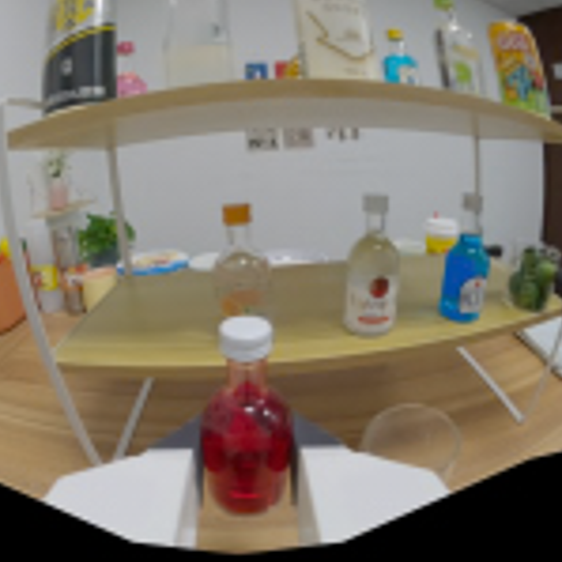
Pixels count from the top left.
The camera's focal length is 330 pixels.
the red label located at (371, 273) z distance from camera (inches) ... 8.5
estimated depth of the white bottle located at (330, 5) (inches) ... 5.8
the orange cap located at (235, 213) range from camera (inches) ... 7.8
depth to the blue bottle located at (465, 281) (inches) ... 8.9
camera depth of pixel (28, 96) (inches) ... 36.4
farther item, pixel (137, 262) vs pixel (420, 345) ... pixel (137, 262)
